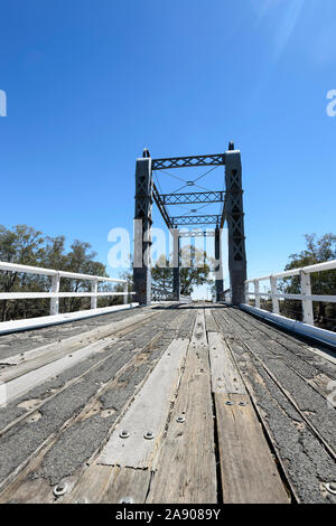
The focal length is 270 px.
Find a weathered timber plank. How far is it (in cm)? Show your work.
Position in the image: (189, 440)
Opposite edges: (180, 500), (198, 326)
Apparent span = √((198 - 180)² + (500 - 326)²) = 175 px
Real span ≈ 110.0 cm
Distance from the camera = focal length · real span / apparent span = 270 · 110.0 / 175 = 169.7 cm
